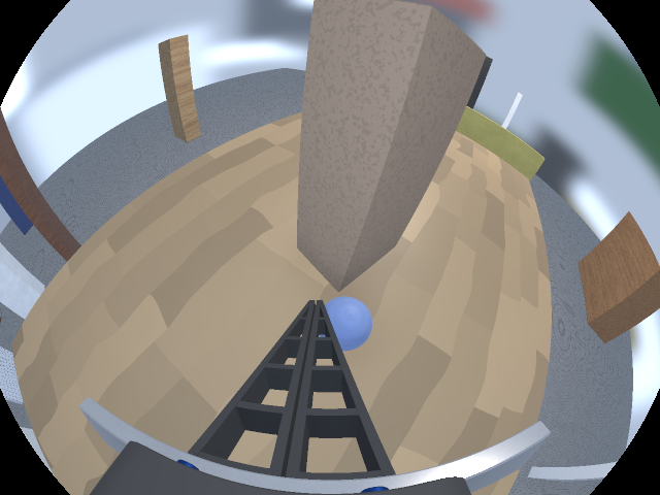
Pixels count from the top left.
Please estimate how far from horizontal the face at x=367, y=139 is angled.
90°
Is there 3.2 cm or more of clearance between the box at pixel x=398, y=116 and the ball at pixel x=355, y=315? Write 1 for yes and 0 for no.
0
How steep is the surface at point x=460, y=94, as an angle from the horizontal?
90°
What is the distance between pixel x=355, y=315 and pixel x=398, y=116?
13.6 cm
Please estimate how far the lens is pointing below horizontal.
53°
